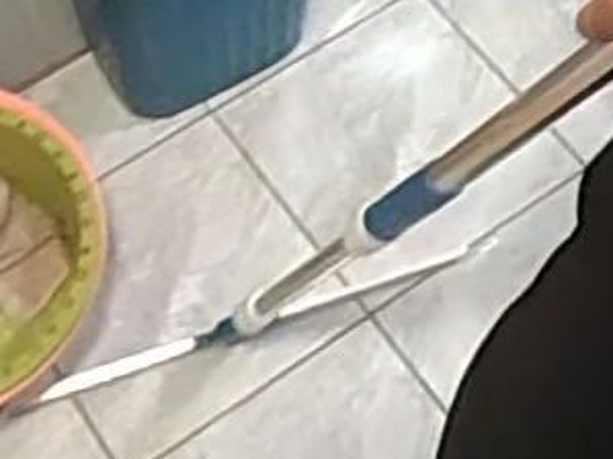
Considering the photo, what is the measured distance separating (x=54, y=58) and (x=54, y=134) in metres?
0.202

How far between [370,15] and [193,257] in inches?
14.35

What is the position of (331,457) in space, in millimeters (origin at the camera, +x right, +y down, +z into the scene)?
(23, 222, 1230)

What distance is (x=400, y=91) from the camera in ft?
4.600

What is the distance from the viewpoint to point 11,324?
125.6 centimetres

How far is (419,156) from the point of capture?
136.0 centimetres

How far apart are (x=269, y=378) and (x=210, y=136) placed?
288 millimetres

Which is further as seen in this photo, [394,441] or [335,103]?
[335,103]

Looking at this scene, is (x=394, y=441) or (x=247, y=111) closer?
(x=394, y=441)

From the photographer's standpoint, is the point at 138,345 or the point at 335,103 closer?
the point at 138,345

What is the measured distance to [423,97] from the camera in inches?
54.99

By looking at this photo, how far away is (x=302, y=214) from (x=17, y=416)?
36.4 centimetres

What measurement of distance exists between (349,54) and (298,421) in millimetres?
433

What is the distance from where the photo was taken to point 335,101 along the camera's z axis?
139.8 cm

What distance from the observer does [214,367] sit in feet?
4.115

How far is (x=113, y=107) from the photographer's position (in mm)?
1393

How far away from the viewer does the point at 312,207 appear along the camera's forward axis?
4.400ft

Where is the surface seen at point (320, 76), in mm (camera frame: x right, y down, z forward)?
(16, -175, 1410)

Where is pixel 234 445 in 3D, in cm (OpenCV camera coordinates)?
(-7.1, 21.2, 123.2)

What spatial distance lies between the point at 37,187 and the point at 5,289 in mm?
120

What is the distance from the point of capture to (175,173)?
135.9cm
